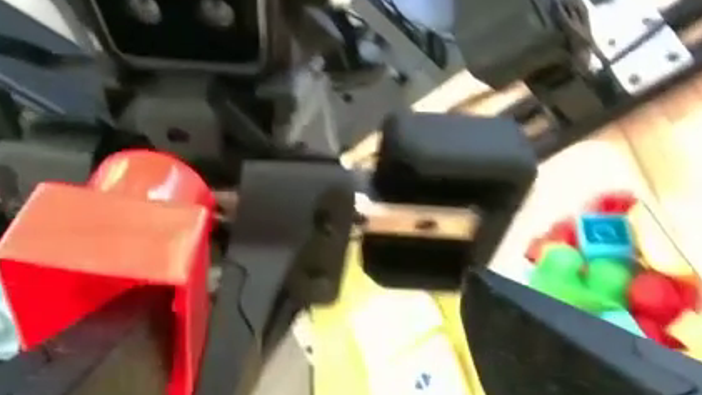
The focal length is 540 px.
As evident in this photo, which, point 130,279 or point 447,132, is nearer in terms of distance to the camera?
point 130,279

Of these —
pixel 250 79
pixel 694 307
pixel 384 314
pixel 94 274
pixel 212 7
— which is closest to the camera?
pixel 94 274

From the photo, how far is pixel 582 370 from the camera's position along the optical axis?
75 millimetres

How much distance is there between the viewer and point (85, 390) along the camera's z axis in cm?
6.2

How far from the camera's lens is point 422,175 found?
142mm

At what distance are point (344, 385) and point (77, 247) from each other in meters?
0.50

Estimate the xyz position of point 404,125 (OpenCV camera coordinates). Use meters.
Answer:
(0.013, -0.019, 0.146)

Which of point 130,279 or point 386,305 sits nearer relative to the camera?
point 130,279

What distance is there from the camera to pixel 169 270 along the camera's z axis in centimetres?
8.5

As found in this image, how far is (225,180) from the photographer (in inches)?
6.11

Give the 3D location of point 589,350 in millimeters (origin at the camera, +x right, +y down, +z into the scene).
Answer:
(31, 20, 74)

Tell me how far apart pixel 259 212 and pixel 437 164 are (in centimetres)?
4.6

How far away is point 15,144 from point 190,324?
7.6 centimetres

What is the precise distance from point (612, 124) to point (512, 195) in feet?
1.39

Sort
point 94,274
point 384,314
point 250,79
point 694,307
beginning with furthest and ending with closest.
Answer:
point 384,314 → point 694,307 → point 250,79 → point 94,274

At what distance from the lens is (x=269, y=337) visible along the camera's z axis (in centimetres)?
13.5

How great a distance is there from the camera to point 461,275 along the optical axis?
0.18m

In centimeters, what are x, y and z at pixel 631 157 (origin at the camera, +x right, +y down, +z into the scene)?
(23.4, -3.4, 49.1)

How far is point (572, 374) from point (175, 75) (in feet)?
0.40

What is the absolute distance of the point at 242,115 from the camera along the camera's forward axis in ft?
0.50

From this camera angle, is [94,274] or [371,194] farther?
[371,194]

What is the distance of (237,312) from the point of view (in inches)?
4.80

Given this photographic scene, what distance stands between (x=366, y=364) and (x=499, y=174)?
0.45 m
